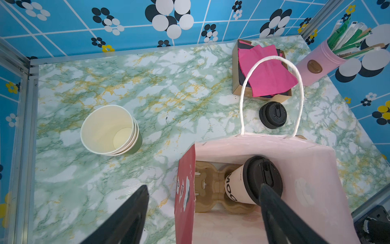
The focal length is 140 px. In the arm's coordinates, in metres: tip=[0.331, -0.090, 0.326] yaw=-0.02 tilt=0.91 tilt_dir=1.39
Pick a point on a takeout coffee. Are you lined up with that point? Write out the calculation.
Takeout coffee: pixel (253, 175)
Where the gripper would land, going straight down: (191, 187)
Offset right in the picture ≈ 0.129 m
Offset up in the picture ≈ 0.012 m
Picture right, in the arm's axes = (cos(yaw), sin(yaw)) = (cos(-0.02), sin(-0.02)) = (1.000, -0.020)
Picture up, in the arm's axes = (-sin(yaw), cos(yaw)) = (0.020, 1.000)
Move = offset right × picture right + offset up × picture up = 0.129 × (1.000, -0.020) + 0.012 × (0.020, 1.000) = (0.129, 0.009) m
Goal = tip + move = (0.331, -0.090) + (0.129, 0.009) = (0.460, -0.081) m
Length of the move = √(0.129² + 0.009²) = 0.129 m
Lined up (within 0.02 m)? 0.129 ≥ 0.02, so no
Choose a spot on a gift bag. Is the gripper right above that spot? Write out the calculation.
Gift bag: pixel (305, 161)
Where the gripper would land, going straight down: (191, 187)
Offset right in the picture ≈ 0.197 m
Offset up in the picture ≈ 0.031 m
Picture right, in the arm's axes = (cos(yaw), sin(yaw)) = (cos(-0.02), sin(-0.02)) = (1.000, -0.020)
Picture up, in the arm's axes = (-sin(yaw), cos(yaw)) = (0.020, 1.000)
Move = offset right × picture right + offset up × picture up = 0.197 × (1.000, -0.020) + 0.031 × (0.020, 1.000) = (0.198, 0.027) m
Goal = tip + move = (0.331, -0.090) + (0.198, 0.027) = (0.529, -0.063) m
Length of the move = √(0.198² + 0.027²) = 0.200 m
Lined up (within 0.02 m)? 0.200 ≥ 0.02, so no
